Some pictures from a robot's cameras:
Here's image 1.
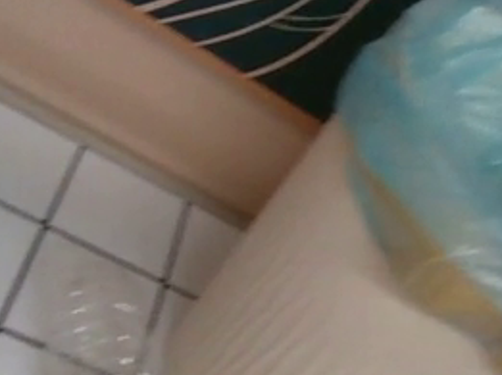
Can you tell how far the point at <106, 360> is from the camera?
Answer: About 0.528 meters.
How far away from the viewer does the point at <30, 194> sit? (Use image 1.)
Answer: About 0.591 meters.
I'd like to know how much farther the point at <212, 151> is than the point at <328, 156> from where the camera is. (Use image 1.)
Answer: About 0.294 meters.
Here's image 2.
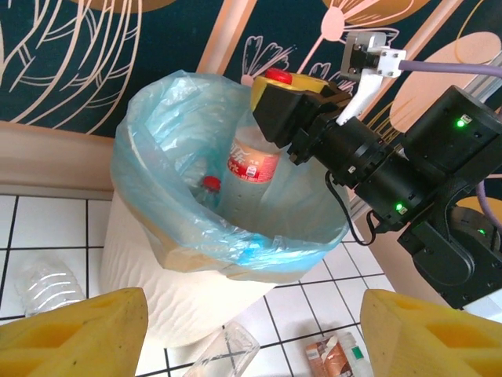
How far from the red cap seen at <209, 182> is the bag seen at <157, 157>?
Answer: About 0.193 meters.
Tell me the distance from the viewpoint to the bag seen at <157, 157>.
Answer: About 0.256 meters.
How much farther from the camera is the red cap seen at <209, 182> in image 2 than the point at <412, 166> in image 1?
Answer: 0.123 meters.
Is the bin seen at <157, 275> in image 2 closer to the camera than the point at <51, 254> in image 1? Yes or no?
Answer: Yes.
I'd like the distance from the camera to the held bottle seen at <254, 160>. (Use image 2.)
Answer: About 0.360 meters.
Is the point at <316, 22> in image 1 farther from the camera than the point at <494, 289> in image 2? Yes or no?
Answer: Yes.
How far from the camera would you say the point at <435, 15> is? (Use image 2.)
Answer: About 0.535 meters.
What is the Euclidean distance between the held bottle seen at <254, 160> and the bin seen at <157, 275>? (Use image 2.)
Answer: About 0.162 meters.
